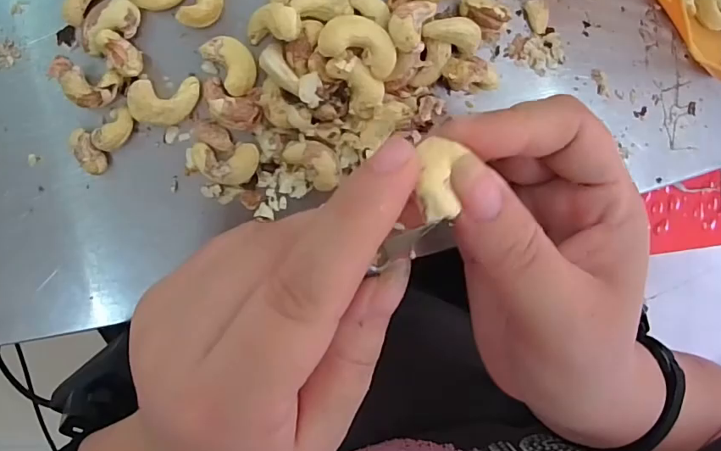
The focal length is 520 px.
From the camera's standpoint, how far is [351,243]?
111mm

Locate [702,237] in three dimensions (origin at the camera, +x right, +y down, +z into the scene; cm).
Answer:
(40.2, 2.1, 51.8)

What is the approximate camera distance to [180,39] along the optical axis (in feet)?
0.641

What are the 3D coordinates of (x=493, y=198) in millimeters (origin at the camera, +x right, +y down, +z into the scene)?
(33, -6, 127)

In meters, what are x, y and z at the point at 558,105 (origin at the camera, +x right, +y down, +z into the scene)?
(0.055, -0.033, 0.135)

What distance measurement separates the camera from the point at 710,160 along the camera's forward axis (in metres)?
0.243

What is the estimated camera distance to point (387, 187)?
4.37 inches

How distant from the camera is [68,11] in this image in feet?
0.574

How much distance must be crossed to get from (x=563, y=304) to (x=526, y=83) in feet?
0.397

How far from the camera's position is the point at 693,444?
0.699 ft

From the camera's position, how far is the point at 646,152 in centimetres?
23.7

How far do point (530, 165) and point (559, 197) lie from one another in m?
0.013

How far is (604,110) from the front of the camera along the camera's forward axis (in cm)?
22.7

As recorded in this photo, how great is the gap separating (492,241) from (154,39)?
0.518 feet

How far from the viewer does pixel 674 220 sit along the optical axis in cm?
49.8
